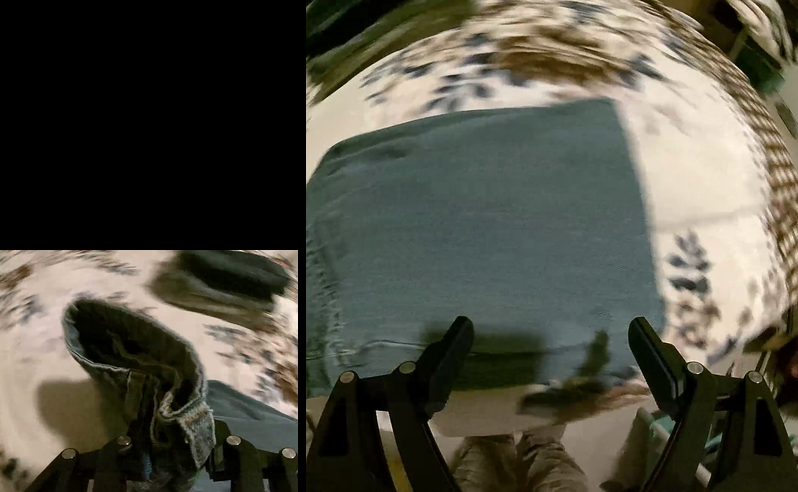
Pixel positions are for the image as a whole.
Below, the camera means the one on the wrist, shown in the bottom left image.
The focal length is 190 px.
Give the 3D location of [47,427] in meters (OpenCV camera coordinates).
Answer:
(-0.170, 0.095, 0.259)

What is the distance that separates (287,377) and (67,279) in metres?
0.672

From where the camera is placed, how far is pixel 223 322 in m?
0.452

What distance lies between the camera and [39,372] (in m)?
0.299

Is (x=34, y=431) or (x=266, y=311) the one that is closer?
(x=34, y=431)

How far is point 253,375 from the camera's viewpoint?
384 millimetres

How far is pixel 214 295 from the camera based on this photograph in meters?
0.386

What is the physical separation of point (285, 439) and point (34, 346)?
1.879ft

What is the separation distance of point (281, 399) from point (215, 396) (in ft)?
0.647

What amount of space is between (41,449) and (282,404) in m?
0.513

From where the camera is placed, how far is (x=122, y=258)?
1.771 feet

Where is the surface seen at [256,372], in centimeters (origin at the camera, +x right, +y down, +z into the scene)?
(25.8, 0.9, 38.9)

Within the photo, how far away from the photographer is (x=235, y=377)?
1.213ft

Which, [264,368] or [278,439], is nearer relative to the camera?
[278,439]

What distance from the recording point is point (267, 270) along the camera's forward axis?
332mm

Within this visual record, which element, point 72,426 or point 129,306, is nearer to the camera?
point 72,426

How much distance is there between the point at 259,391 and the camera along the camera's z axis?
14.29 inches
